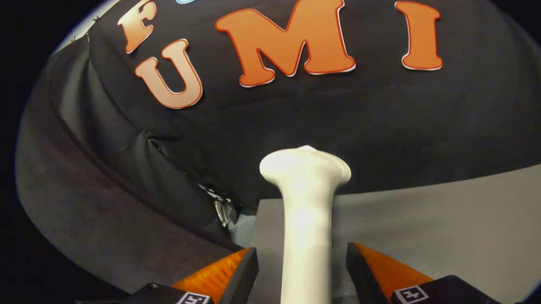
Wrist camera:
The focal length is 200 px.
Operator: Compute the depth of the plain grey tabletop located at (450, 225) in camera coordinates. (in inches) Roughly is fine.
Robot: 5
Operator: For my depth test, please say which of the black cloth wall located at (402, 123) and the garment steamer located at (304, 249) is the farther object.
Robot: black cloth wall
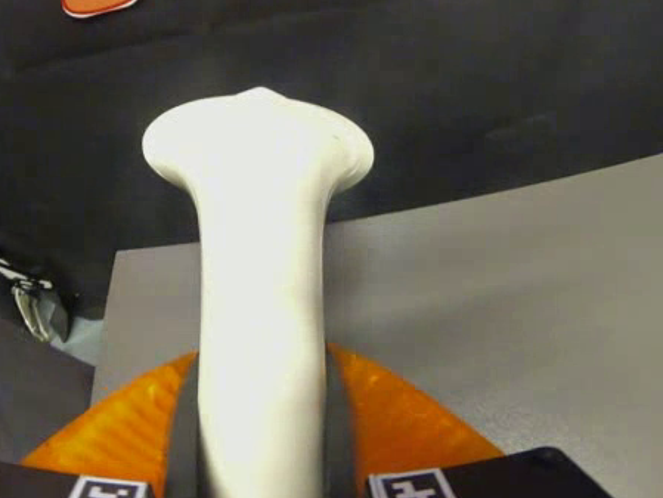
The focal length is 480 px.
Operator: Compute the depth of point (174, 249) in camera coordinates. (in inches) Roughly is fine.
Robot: 11
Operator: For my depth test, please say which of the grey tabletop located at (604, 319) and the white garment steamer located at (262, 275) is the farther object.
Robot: grey tabletop
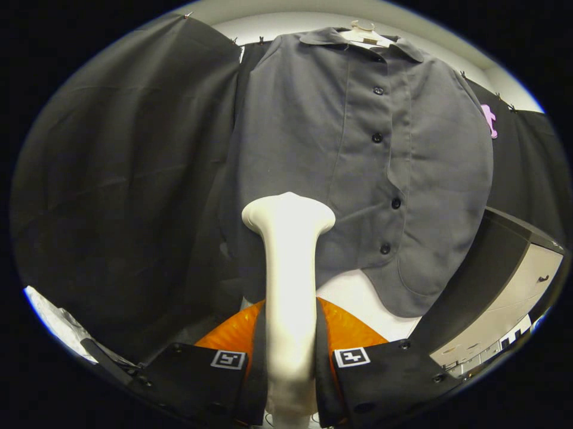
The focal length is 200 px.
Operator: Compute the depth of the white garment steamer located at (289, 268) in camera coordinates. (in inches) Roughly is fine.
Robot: 5
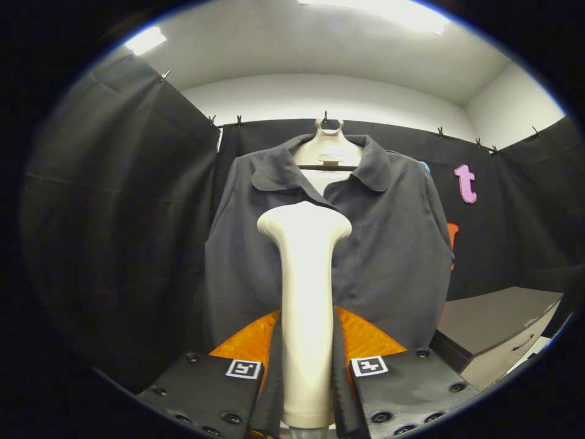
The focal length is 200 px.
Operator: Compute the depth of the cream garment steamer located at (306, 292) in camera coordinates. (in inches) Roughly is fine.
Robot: 5
